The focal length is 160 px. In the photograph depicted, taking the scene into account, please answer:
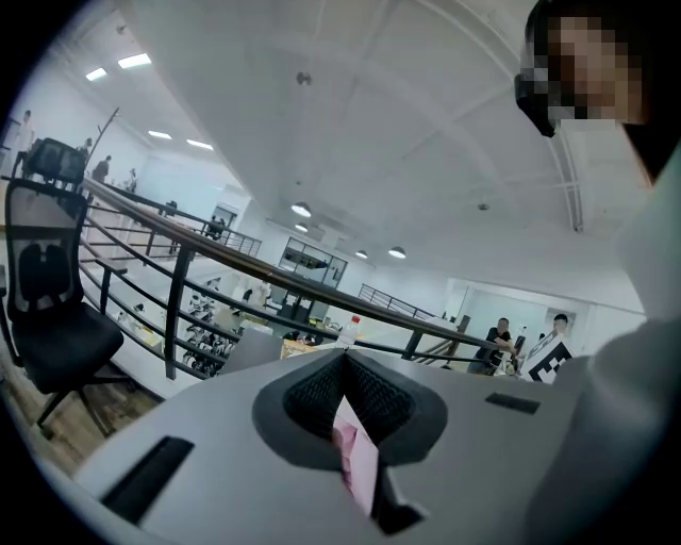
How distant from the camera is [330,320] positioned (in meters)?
8.180

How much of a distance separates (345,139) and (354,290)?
6.059 metres

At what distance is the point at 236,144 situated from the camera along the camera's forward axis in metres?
2.061

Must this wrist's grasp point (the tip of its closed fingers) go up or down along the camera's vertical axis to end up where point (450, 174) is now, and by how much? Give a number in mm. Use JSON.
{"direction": "up", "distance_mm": 1929}

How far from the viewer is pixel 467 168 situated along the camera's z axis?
2.167 m

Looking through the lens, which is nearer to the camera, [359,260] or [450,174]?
[450,174]

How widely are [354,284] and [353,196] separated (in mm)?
4257

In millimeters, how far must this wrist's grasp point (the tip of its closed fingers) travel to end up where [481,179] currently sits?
3708

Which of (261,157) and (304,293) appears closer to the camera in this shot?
(304,293)

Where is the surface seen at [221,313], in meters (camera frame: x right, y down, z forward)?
(-4.847, 1.701, 5.448)

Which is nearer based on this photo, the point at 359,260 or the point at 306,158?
the point at 306,158

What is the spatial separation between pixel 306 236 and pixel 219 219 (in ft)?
11.604

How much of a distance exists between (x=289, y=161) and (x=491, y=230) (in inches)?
212.55

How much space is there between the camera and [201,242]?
58.3cm

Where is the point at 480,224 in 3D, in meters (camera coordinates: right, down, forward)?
(3.390, -1.163, 3.191)

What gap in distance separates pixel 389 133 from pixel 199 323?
3.504 meters

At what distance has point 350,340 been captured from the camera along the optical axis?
22.56 inches

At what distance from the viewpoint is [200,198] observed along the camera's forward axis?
12.470 feet

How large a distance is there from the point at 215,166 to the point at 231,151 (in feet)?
9.444

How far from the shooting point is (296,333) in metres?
5.546

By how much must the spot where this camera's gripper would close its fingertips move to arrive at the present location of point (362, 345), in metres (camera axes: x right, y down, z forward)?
(0.101, 0.372, 0.757)

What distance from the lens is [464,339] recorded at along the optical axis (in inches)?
44.13

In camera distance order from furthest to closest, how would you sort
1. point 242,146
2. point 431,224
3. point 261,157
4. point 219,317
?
point 219,317 > point 431,224 > point 261,157 > point 242,146

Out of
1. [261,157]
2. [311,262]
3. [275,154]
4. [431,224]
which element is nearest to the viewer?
[261,157]

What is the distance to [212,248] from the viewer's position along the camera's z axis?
1.962ft

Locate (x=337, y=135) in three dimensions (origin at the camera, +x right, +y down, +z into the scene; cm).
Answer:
(-10.6, -269.4, 264.8)

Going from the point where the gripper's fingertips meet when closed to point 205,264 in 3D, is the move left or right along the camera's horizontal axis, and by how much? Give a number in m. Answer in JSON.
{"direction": "left", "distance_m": 3.128}
